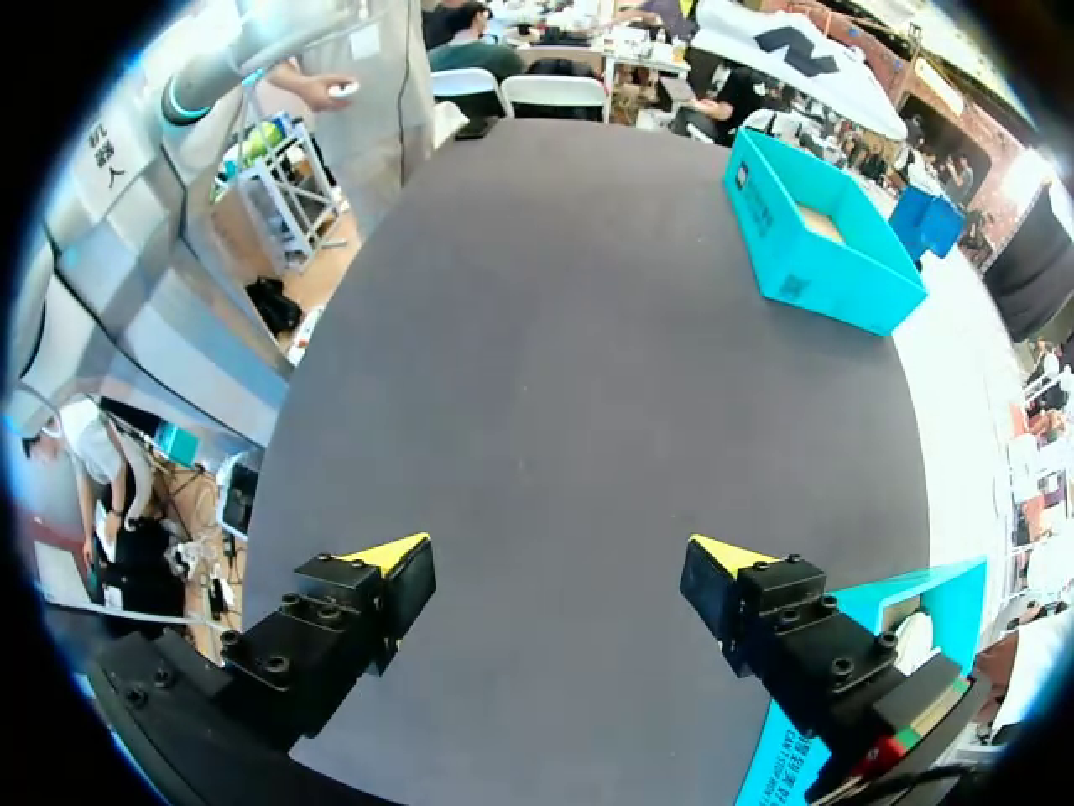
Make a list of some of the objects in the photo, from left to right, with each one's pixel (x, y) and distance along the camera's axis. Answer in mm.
black bag: [281, 313], 1266 mm
black smartphone: [477, 128], 651 mm

